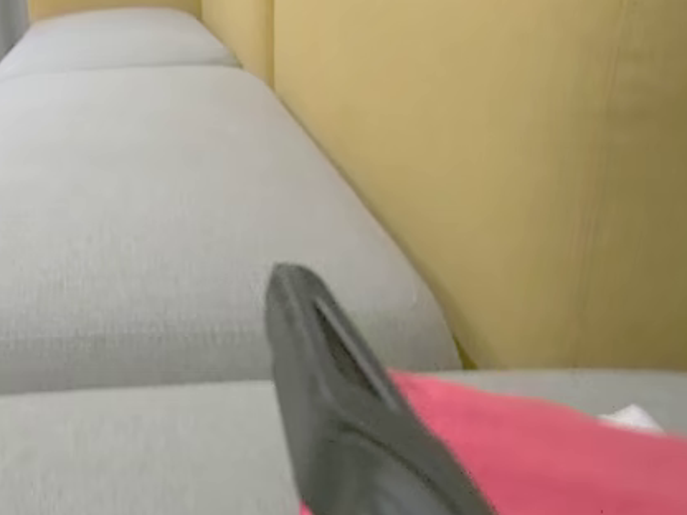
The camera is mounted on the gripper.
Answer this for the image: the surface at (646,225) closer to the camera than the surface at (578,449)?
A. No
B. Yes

A.

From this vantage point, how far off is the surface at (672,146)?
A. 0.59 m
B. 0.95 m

A.

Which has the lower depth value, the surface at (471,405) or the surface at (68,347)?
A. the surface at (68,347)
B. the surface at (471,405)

B.

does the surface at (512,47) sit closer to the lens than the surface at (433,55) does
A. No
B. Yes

B.

